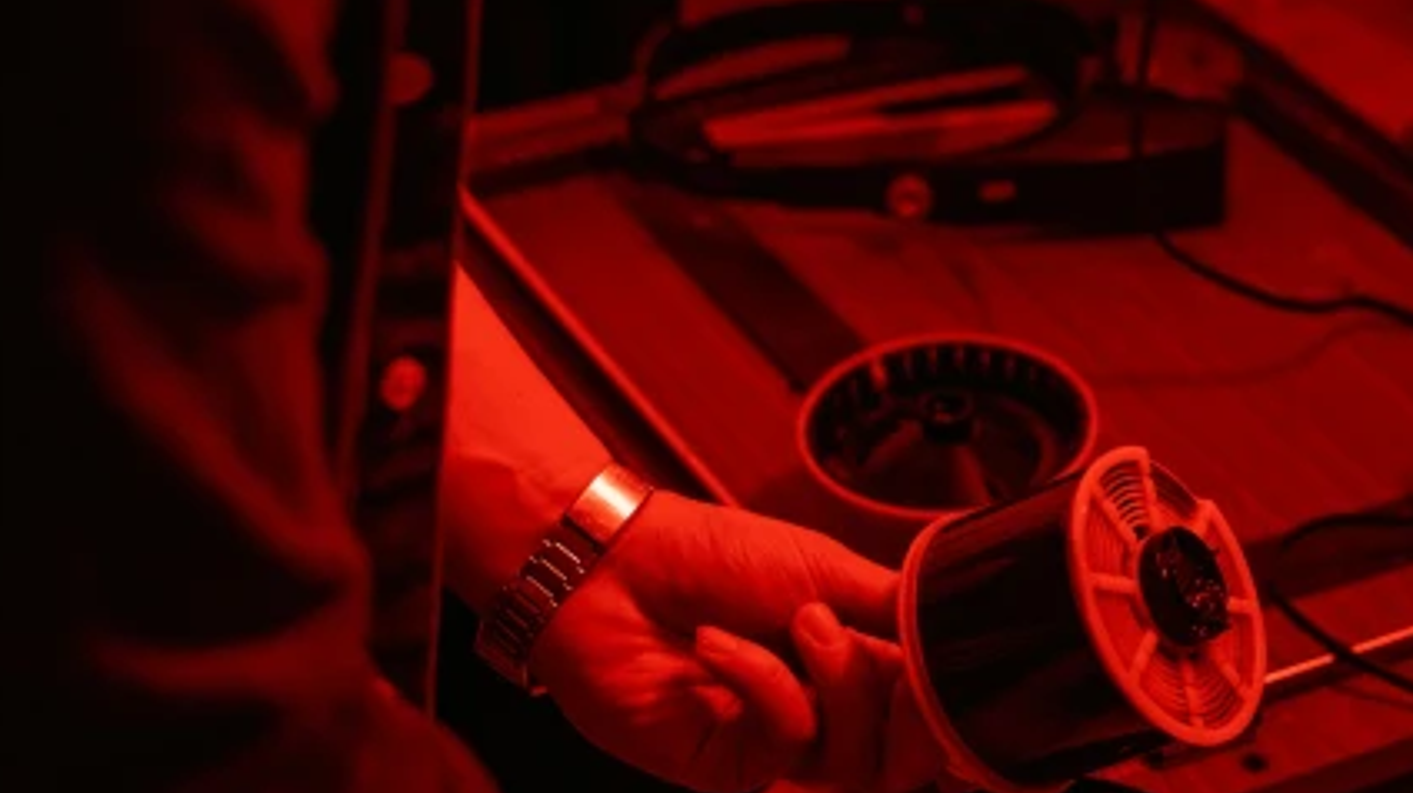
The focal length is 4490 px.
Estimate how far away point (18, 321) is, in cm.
87.3
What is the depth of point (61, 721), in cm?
90.1
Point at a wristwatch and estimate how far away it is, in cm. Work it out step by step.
Pixel: (558, 574)
Endpoints: (491, 664), (631, 471)
Size in pixels = sqrt((631 - 491)^2 + (664 - 471)^2) = 238 px
Physical size: about 6.6 cm
Distance = focal length * physical size / size in pixels = 4490 * 6.6 / 238 = 124.5 cm
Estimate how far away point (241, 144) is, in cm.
88.5
